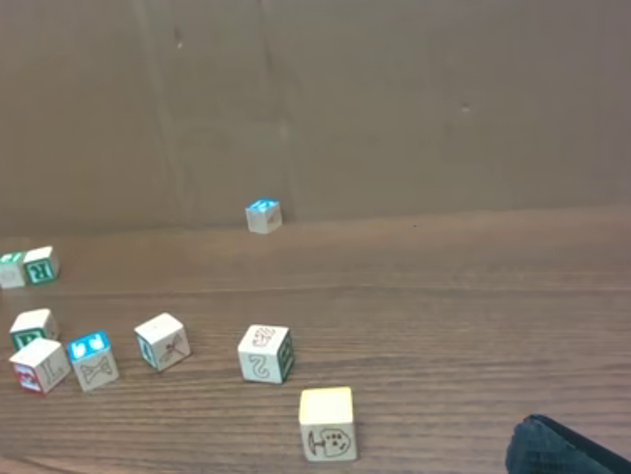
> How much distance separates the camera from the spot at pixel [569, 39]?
527 millimeters
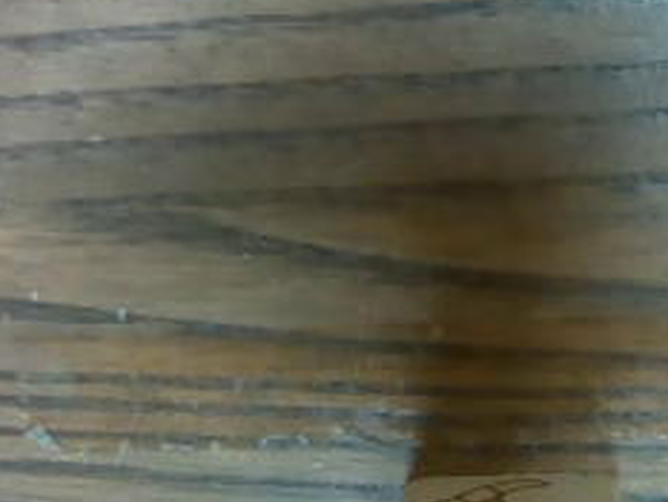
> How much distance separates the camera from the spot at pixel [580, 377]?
123 millimeters
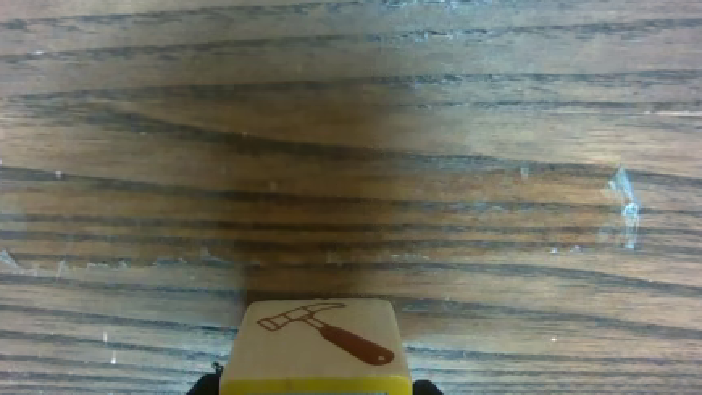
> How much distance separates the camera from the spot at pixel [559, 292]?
110 millimeters
